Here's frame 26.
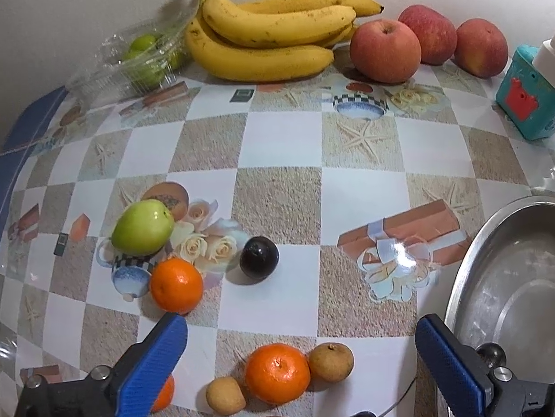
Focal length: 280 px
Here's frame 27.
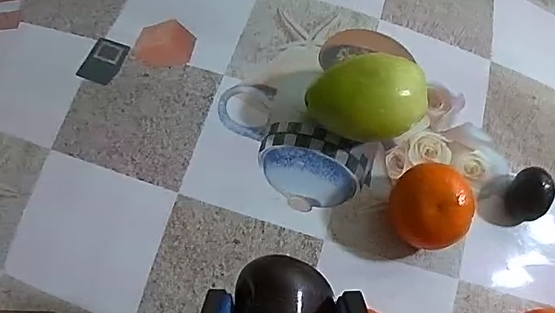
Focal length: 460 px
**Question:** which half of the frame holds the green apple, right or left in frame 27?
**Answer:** Right

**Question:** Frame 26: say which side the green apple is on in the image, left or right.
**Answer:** Left

